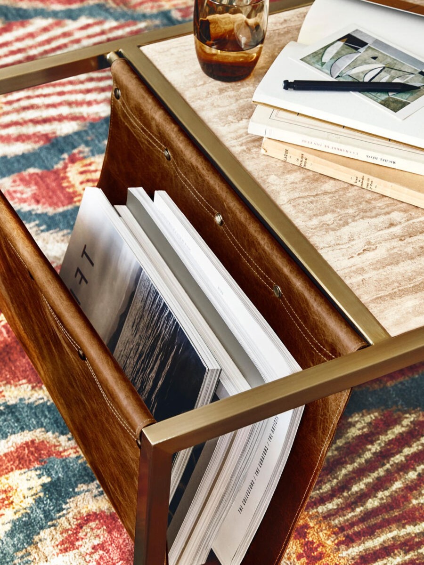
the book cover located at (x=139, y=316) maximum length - 28.7 centimetres
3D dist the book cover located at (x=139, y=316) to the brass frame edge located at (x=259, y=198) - 15.5 centimetres
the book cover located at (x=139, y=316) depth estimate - 92.3 centimetres
